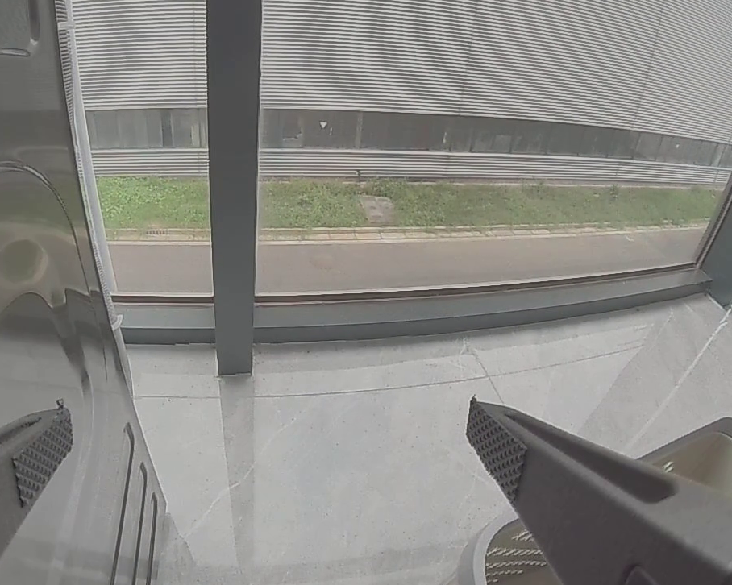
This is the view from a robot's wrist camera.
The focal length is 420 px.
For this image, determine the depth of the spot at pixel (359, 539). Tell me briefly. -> Around 23.7 inches.
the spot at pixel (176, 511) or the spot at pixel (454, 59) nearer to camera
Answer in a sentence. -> The spot at pixel (176, 511) sits closer.
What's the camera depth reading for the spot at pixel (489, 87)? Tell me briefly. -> 28.1 inches, roughly.
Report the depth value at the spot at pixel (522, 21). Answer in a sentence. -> The camera is 25.5 inches from the spot at pixel (522, 21).
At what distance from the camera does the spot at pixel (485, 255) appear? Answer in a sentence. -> Its depth is about 38.6 inches.
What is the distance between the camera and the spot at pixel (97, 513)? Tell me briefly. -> Estimated at 10.7 inches.
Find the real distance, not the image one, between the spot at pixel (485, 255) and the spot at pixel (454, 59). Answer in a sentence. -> My estimate is 18.0 inches.
